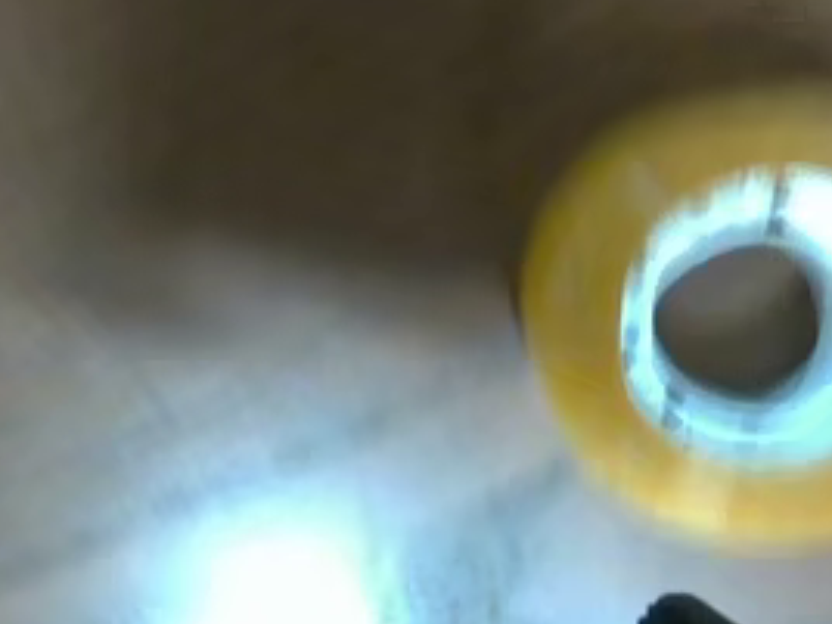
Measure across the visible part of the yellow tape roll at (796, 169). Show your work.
Real size: about 5.9 cm
Edges: (735, 96), (810, 543)
Size in the image = sqrt((810 - 735)^2 + (543 - 96)^2) = 453 px
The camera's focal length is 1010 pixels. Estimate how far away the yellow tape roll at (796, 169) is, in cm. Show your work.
Depth = focal length * real size / size in the image = 1010 * 5.9 / 453 = 13.2 cm
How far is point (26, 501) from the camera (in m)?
0.15
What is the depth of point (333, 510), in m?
0.15
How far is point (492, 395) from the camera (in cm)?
14.3
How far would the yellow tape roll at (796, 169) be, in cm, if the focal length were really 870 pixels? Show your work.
Depth = focal length * real size / size in the image = 870 * 5.9 / 453 = 11.3 cm
